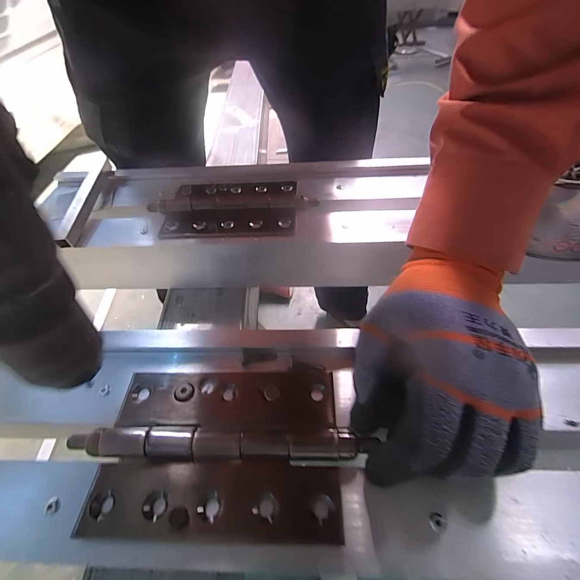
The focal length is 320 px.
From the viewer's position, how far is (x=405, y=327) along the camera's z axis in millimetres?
181

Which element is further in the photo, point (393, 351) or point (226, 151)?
point (226, 151)

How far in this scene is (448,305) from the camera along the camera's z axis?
0.177 m

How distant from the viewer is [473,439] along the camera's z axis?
15.2cm

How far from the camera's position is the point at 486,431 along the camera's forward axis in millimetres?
153

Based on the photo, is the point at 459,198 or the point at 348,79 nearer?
the point at 459,198

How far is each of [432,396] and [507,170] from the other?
13.7 centimetres

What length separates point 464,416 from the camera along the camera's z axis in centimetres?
15.2

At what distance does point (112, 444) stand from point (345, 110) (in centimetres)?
50.3

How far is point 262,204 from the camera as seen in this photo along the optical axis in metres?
0.358

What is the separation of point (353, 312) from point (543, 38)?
2.369ft

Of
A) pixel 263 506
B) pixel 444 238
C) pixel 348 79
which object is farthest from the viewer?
pixel 348 79

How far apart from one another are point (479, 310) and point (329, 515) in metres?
0.142

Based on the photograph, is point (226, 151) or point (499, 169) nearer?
point (499, 169)

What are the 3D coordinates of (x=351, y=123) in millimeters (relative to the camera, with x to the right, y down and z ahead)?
(95, -258, 489)

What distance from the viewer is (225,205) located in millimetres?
355

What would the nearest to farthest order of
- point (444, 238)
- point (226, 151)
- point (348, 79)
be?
point (444, 238)
point (348, 79)
point (226, 151)

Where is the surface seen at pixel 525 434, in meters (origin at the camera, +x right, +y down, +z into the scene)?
(0.119, 0.073, 0.160)

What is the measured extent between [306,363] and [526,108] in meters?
0.203

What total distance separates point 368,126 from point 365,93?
0.171 ft

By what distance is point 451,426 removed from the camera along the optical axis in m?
0.151

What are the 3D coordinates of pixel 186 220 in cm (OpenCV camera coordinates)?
(-11.4, -7.7, 35.1)

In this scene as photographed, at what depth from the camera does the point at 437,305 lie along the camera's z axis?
0.582 ft
